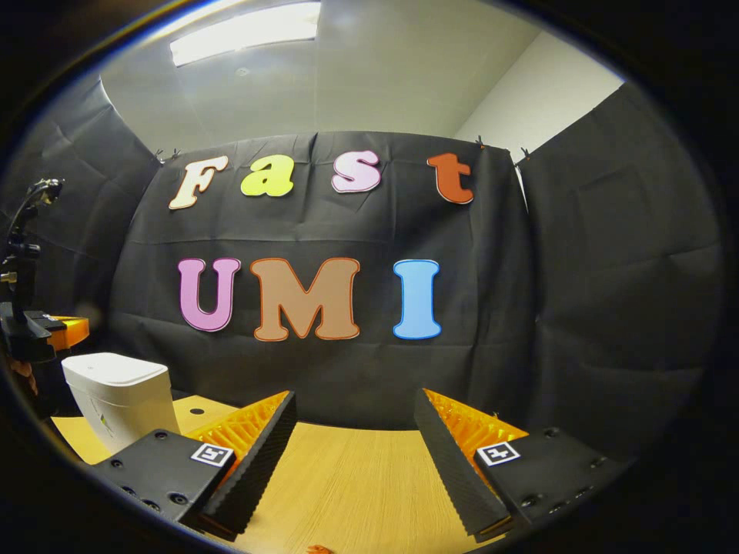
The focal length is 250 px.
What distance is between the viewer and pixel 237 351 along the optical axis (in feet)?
2.464

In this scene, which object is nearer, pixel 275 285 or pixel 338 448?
pixel 338 448

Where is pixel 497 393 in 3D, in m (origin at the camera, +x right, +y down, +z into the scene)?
(0.448, 0.429, 0.694)

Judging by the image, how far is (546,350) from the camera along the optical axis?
26.93 inches

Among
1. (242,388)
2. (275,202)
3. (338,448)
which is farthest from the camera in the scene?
(275,202)

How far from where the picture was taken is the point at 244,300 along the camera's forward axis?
786 mm

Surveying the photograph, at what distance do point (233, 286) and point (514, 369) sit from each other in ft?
3.383

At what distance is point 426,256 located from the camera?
812 mm

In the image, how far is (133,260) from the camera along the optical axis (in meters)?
0.685

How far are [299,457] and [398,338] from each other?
1.609 ft

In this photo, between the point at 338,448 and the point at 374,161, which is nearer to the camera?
the point at 338,448

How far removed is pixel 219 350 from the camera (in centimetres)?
74.3

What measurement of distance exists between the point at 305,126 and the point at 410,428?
2269 mm

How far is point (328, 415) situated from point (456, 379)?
0.435 meters

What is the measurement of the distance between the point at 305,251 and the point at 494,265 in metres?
0.637

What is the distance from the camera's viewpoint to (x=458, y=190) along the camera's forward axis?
34.20 inches

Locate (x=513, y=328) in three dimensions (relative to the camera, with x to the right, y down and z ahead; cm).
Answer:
(48.9, 18.0, 74.2)

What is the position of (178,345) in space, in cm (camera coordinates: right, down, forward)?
(-68.9, 26.4, 69.5)

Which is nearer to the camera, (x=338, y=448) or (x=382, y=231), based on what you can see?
(x=338, y=448)

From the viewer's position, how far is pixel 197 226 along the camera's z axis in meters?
0.815

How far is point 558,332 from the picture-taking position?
655 mm

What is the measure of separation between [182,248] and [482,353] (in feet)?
3.800

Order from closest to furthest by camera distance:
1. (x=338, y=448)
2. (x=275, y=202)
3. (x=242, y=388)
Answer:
(x=338, y=448) → (x=242, y=388) → (x=275, y=202)
